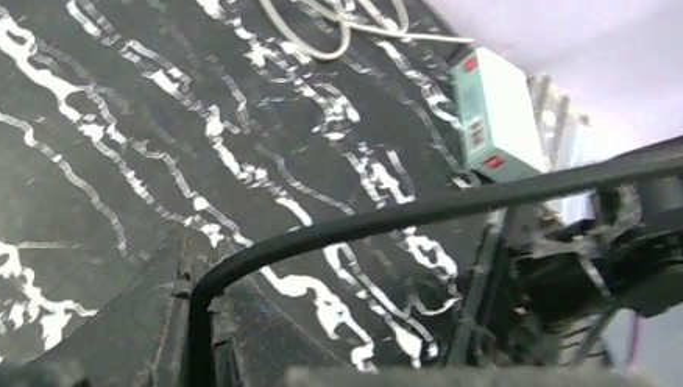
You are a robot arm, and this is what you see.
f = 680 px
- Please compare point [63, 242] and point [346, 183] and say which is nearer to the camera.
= point [63, 242]
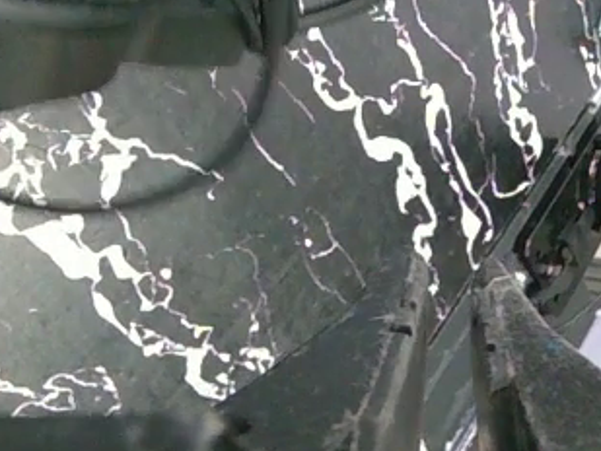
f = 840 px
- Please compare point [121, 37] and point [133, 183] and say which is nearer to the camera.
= point [121, 37]
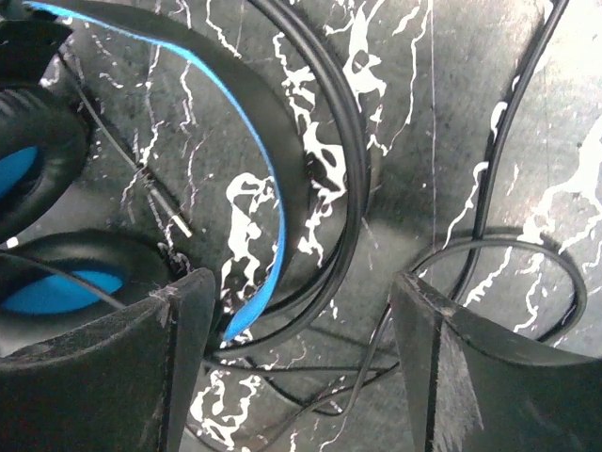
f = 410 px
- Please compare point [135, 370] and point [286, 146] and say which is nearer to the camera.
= point [135, 370]
